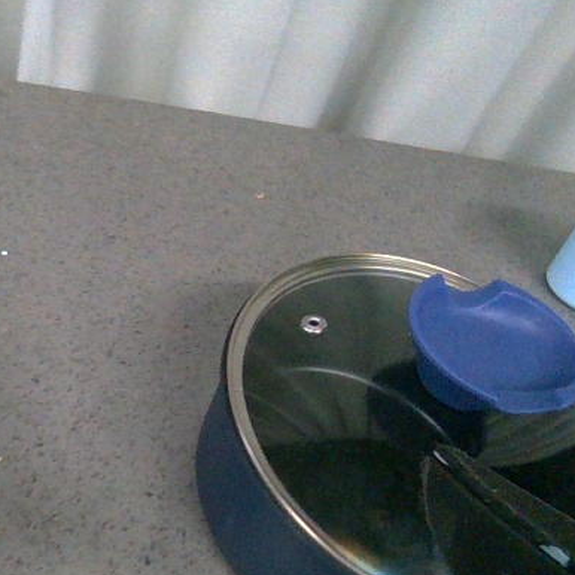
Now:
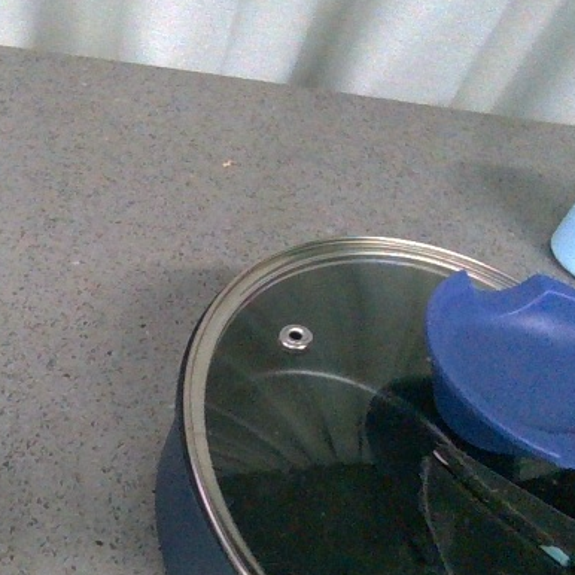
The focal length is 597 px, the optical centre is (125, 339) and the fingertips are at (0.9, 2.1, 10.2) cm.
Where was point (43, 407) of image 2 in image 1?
[104, 386]
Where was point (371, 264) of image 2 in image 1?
[375, 276]
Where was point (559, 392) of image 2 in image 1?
[509, 362]
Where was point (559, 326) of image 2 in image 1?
[512, 318]
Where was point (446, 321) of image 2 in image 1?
[423, 309]
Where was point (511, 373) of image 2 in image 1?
[475, 349]
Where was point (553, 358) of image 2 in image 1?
[507, 339]
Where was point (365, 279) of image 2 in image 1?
[369, 287]
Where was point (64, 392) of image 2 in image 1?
[121, 376]
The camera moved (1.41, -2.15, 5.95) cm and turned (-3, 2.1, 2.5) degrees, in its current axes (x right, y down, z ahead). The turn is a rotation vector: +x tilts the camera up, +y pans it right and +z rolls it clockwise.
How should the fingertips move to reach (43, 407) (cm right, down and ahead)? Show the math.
Match in image 1: (104, 386)
Lens distortion: small
Without the rotation = (104, 386) rotated by (3, -2.1, -2.5) degrees = (84, 356)
Parallax in y = 356 - 407 = -51 px
Pixels from centre = 356 - 339 = 17 px
Depth = (focal length × move down - pixels from centre × move ahead) / parallax = (597 × (-2.15) - 17 × 5.95) / (-51) = (-1283.55 - 101.15) / (-51) = -1384.7 / (-51) = 27.2 cm
Right of the camera = (x - centre x) × depth / focal length = (43 - 125) × 27.2 / 597 = -3.7 cm
Down from the camera = (y - centre y) × depth / focal length = (407 - 339) × 27.2 / 597 = 3.1 cm
Offset = (right, down, depth) - fingertips = (-3.7, 3.1, 27.2) - (0.9, 2.1, 10.2) = (-4.6, 1.0, 17.0) cm
Would the fingertips close on that exact spot? no
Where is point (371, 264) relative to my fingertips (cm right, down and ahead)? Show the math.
Match in image 1: (375, 276)
Lens distortion: small
Without the rotation = (375, 276) rotated by (3, -2.1, -2.5) degrees = (348, 235)
Parallax in y = 235 - 264 = -29 px
Pixels from centre = 235 - 339 = -104 px
Depth = (focal length × move down - pixels from centre × move ahead) / parallax = (597 × (-2.15) - (-104) × 5.95) / (-29) = (-1283.55 - (-618.8)) / (-29) = -664.75 / (-29) = 22.9 cm
Right of the camera = (x - centre x) × depth / focal length = (371 - 125) × 22.9 / 597 = 9.4 cm
Down from the camera = (y - centre y) × depth / focal length = (264 - 339) × 22.9 / 597 = -2.9 cm
Offset = (right, down, depth) - fingertips = (9.4, -2.9, 22.9) - (0.9, 2.1, 10.2) = (8.5, -5.0, 12.7) cm
Would the fingertips close on that exact spot? no
